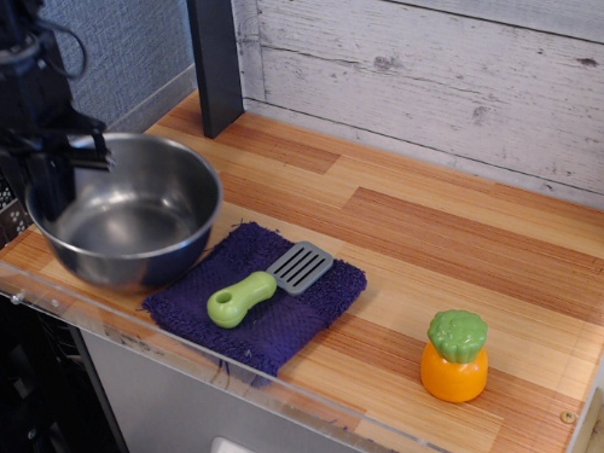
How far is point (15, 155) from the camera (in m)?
0.454
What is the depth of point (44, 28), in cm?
44.4
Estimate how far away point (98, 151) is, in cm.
44.8
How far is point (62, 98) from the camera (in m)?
0.461
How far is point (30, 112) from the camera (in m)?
0.433
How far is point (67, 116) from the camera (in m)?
0.447
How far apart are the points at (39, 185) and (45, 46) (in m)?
0.084
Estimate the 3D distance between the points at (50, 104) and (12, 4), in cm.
6.2
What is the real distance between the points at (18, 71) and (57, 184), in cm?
7.2
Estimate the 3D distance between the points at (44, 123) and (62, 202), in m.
0.059
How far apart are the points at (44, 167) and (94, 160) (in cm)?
3.2
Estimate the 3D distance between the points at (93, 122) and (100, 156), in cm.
2.0
